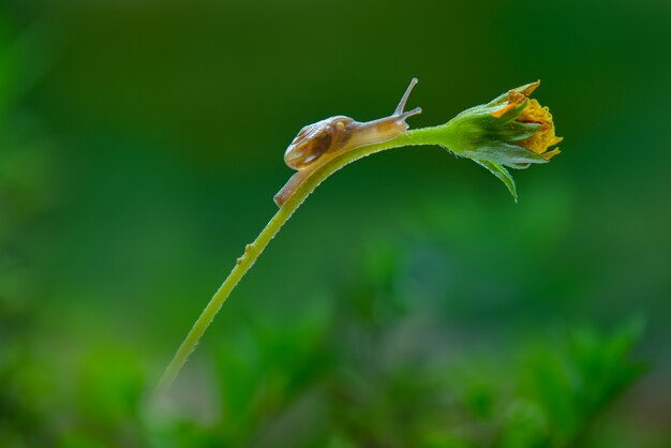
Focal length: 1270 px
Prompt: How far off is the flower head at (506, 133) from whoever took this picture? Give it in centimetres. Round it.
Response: 16 centimetres.

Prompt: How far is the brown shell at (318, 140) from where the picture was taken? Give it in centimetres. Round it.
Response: 16 centimetres.

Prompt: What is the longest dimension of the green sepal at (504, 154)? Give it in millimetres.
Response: 11 millimetres.

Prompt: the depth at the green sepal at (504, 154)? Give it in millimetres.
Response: 164 millimetres.

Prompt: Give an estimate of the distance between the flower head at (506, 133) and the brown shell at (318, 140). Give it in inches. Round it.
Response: 1 inch.

